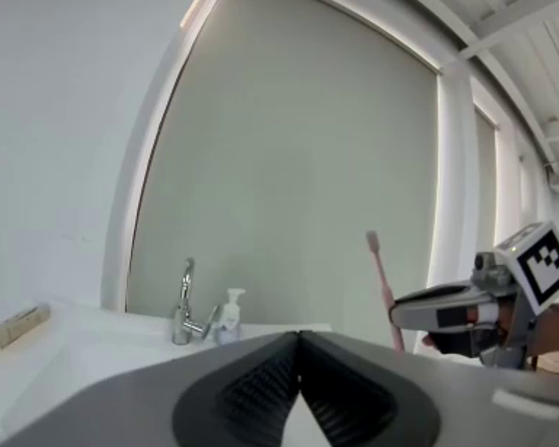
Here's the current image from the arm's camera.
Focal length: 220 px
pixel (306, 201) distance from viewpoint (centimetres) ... 91
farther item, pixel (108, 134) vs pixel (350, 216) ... pixel (350, 216)
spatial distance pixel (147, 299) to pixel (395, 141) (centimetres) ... 138
